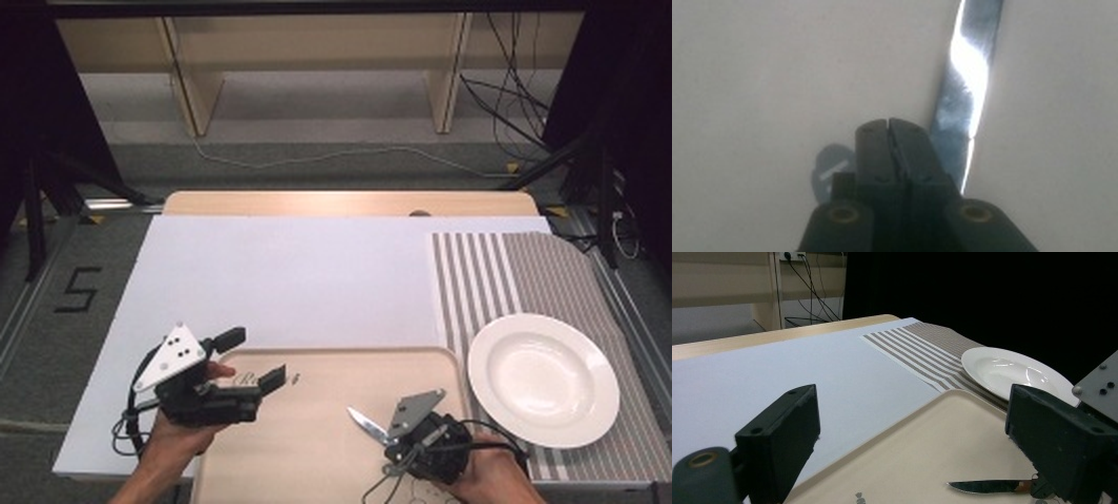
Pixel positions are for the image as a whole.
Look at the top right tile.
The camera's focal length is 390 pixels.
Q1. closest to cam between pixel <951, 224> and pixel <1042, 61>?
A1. pixel <951, 224>

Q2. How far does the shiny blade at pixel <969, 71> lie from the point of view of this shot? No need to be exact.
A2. 135mm

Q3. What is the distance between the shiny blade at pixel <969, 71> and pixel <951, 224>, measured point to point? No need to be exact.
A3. 76mm

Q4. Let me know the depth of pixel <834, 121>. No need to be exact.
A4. 128mm

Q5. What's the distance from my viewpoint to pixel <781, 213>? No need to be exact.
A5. 121mm

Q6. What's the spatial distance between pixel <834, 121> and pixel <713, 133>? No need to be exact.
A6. 41mm

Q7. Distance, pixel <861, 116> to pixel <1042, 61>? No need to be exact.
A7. 65mm

